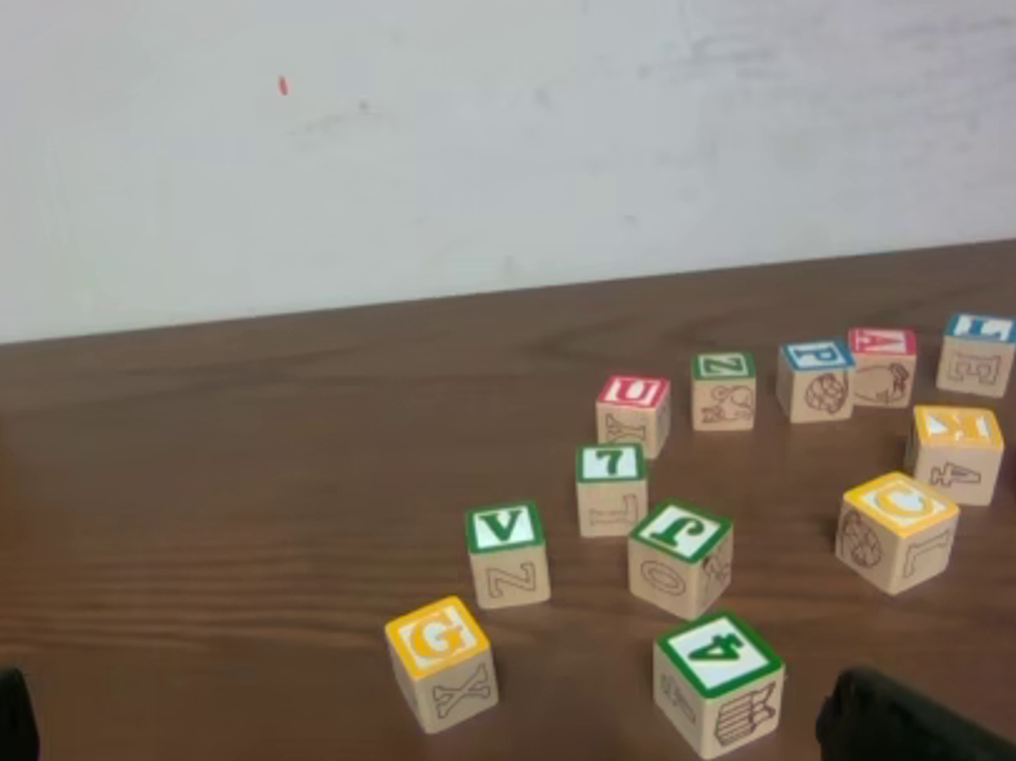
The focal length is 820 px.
narrower than 80 mm, the green-lettered cube at (x=719, y=664)? (Y/N)
Y
what is distance of the green-lettered cube at (x=719, y=664) to the camera
Use millimeters.
From where the picture was taken, the green-lettered cube at (x=719, y=664) is about 259 mm away.
